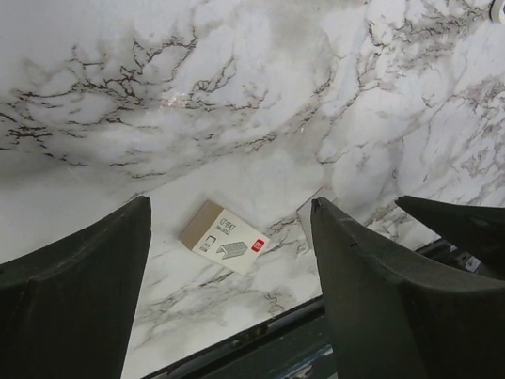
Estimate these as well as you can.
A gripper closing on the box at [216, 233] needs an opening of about 1 inch.
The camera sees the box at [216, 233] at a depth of 8 inches.
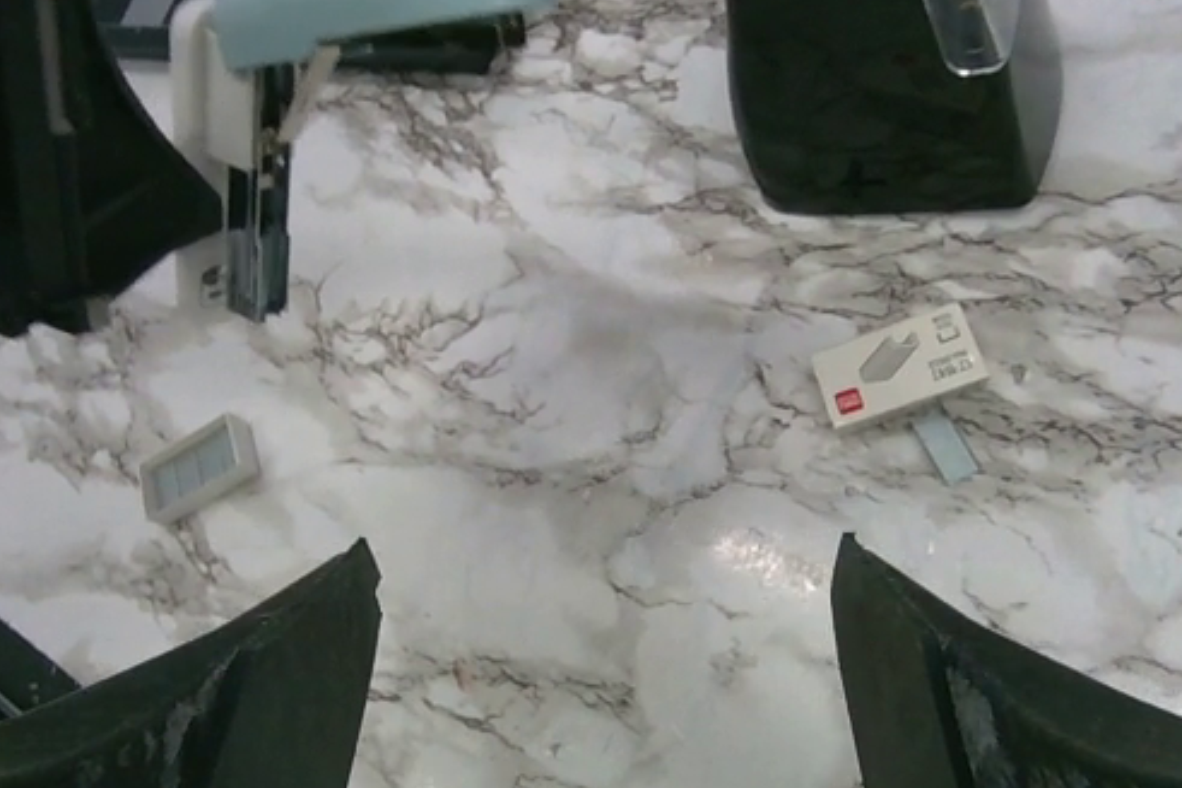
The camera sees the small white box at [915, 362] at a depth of 13 inches.
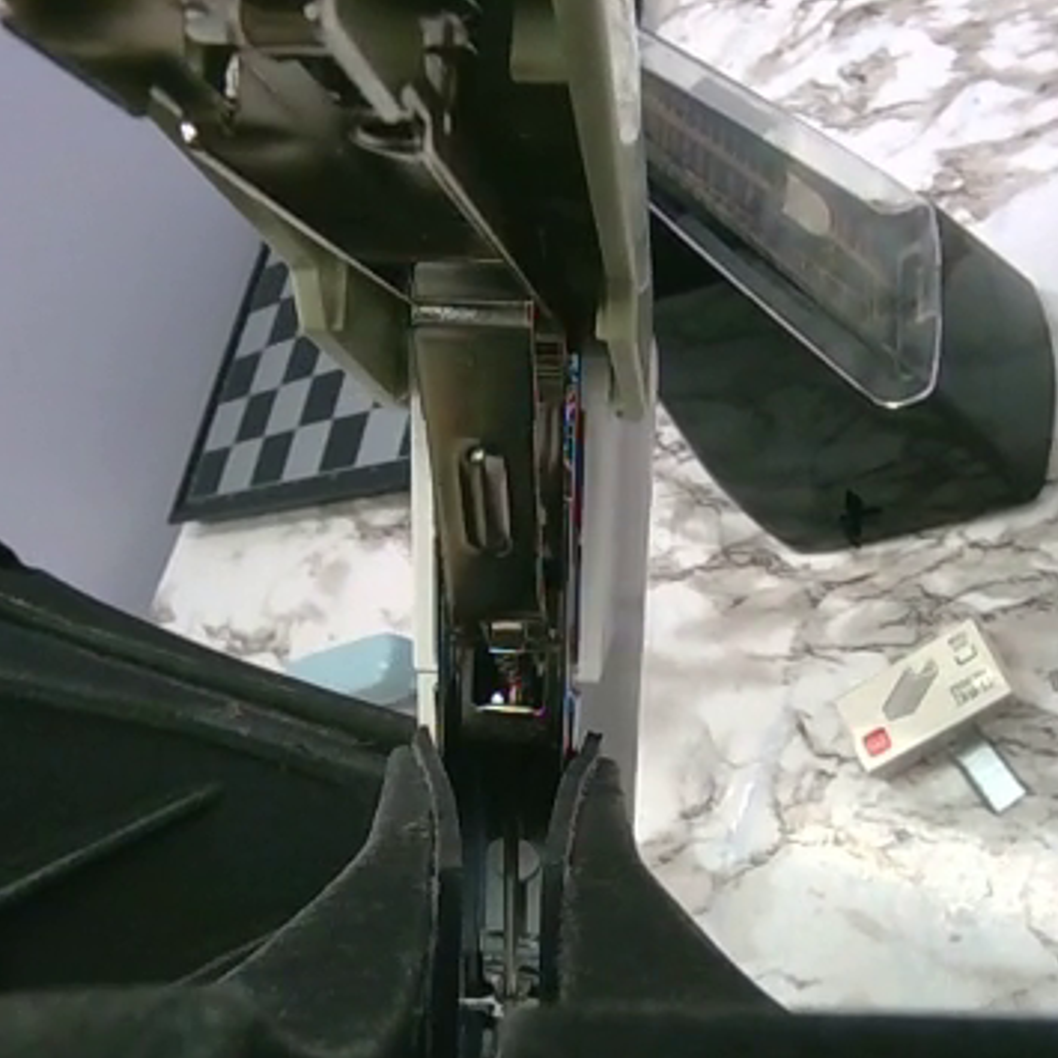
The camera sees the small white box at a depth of 15 inches.
